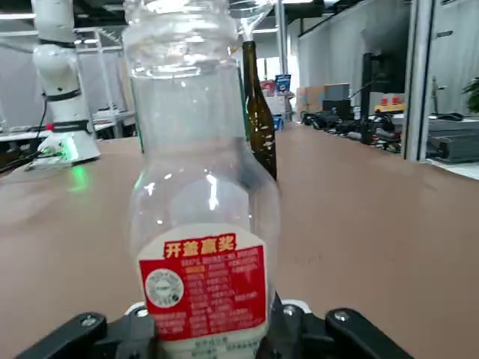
Input: If they were matching objects, which would take up fewer pixels in this wrist-camera shot, the dark bottle located at [260, 117] or the drink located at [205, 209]?
A: the dark bottle
B: the drink
Output: A
Input: With y measured upward from the image's bottom edge, is the y of the drink greater than the y of the dark bottle located at [260, 117]?
A: no
B: yes
Output: A
